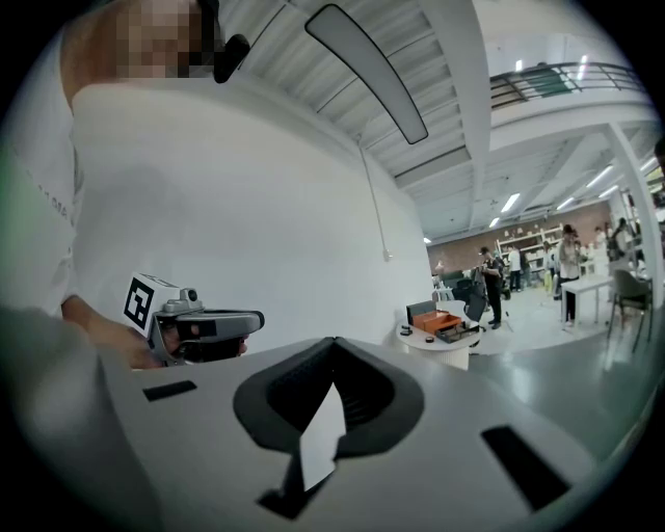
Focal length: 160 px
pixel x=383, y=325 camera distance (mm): 1065
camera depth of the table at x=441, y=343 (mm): 714
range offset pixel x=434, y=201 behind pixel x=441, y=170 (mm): 1263
